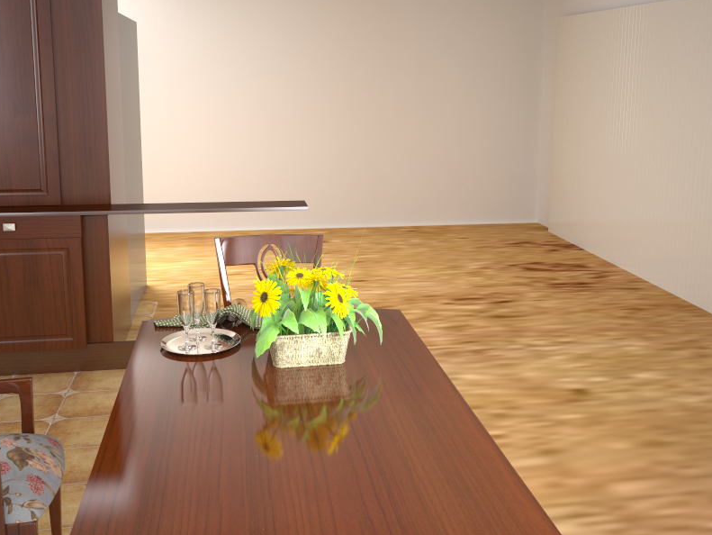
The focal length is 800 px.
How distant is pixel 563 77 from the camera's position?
689 cm

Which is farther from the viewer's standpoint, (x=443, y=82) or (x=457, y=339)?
(x=443, y=82)

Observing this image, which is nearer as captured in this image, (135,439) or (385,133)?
(135,439)

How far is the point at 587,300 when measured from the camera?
5.18 meters

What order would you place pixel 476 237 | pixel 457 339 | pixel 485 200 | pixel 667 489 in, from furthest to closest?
pixel 485 200
pixel 476 237
pixel 457 339
pixel 667 489

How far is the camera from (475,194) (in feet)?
25.2

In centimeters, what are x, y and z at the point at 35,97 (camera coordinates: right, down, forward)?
(-150, -79, 371)

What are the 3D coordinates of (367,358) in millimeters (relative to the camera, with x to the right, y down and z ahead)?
(29, 220, 1974)

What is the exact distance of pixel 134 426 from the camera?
1604mm

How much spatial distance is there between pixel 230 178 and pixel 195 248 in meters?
0.93

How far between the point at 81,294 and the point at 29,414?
6.04 feet

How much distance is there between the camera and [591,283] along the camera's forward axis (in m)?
5.60

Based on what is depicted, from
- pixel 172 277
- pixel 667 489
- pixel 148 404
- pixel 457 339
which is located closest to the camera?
pixel 148 404

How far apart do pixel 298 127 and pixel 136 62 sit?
7.80 feet

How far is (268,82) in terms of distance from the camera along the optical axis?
23.4ft

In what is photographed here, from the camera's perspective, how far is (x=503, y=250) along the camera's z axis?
21.6ft

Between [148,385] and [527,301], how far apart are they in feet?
12.2

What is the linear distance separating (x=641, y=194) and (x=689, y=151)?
67cm

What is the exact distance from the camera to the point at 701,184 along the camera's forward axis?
4927 mm

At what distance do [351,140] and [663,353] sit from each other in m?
3.92

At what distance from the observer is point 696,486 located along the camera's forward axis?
2.89 m

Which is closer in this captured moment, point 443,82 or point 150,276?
point 150,276

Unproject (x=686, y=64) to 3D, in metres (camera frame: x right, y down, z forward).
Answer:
(2.13, -1.31, 5.01)
